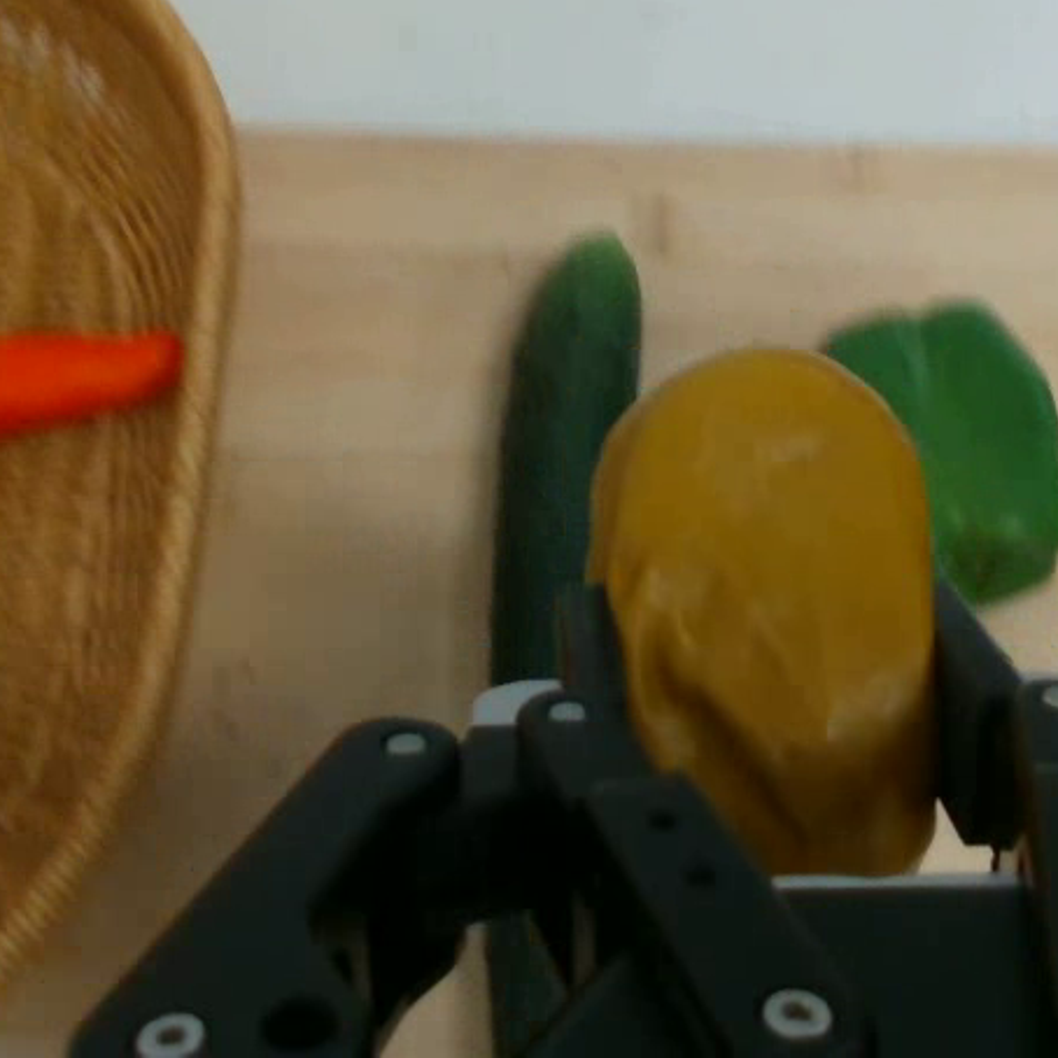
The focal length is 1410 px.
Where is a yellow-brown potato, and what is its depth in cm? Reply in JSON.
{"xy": [772, 590], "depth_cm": 16.8}
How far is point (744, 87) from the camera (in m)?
0.475
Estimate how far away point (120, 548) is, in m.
0.397
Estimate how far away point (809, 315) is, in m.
0.435
